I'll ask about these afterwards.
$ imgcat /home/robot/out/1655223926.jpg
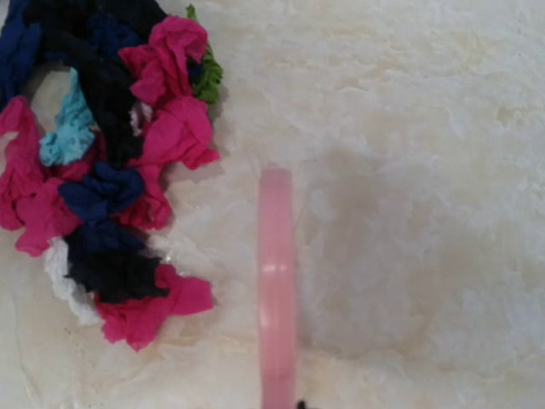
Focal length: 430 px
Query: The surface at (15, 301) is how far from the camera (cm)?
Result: around 26.3 centimetres
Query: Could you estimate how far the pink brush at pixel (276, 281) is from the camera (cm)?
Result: around 11.1 centimetres
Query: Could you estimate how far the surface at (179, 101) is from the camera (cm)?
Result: around 29.1 centimetres
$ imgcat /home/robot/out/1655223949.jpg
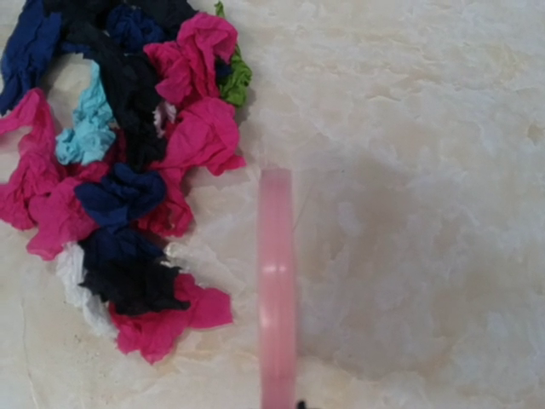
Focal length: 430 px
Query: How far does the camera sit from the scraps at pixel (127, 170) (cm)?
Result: around 24.8 centimetres
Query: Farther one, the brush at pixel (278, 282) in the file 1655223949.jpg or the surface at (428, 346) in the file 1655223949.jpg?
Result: the surface at (428, 346) in the file 1655223949.jpg
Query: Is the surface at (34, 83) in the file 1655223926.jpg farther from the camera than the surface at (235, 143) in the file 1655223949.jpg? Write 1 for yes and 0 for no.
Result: 1
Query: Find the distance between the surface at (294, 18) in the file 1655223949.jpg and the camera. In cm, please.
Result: around 34.4 centimetres
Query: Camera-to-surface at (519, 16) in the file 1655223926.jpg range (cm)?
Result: around 39.1 centimetres
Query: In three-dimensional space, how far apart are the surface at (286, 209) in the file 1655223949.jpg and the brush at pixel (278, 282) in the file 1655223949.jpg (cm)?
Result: around 2.4 centimetres
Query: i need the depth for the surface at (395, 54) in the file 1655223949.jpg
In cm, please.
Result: around 34.2 centimetres
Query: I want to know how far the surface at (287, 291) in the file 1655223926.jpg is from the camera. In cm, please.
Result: around 11.1 centimetres
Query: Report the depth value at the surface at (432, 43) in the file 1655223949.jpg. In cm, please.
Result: around 35.0 centimetres
